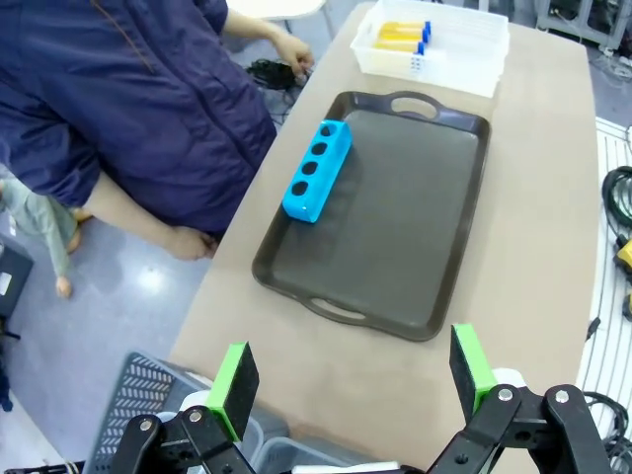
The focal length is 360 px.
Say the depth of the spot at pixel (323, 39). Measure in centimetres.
The depth is 218.0 centimetres.

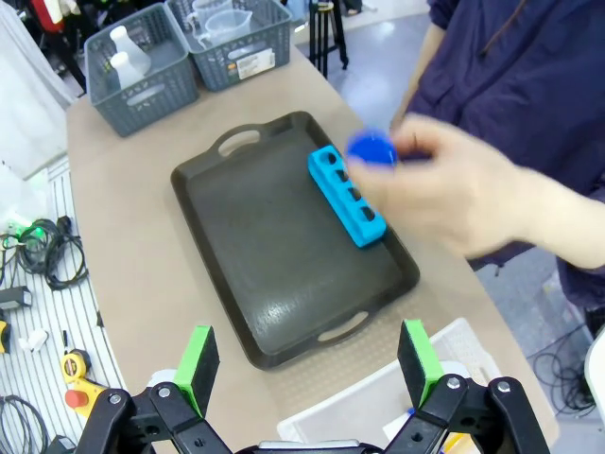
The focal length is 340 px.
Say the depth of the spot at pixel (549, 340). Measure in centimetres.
The depth is 127.2 centimetres.

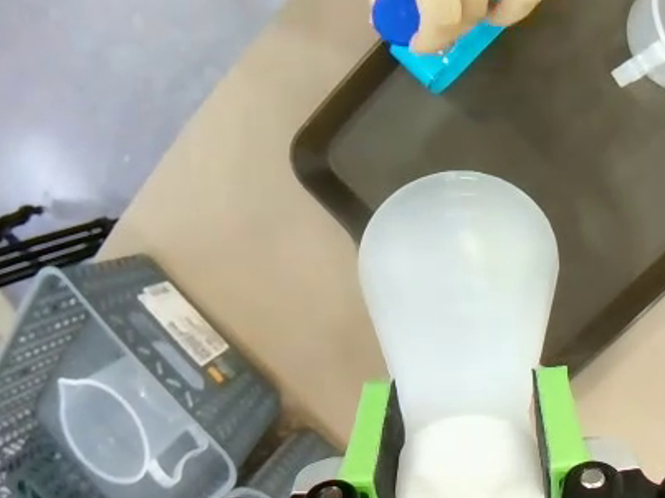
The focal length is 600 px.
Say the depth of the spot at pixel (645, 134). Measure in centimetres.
The depth is 40.4 centimetres.

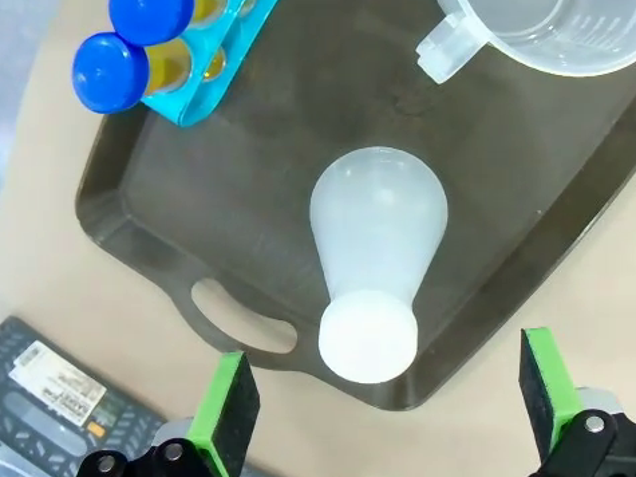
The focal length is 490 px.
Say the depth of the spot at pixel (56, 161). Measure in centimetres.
The depth is 33.2 centimetres.

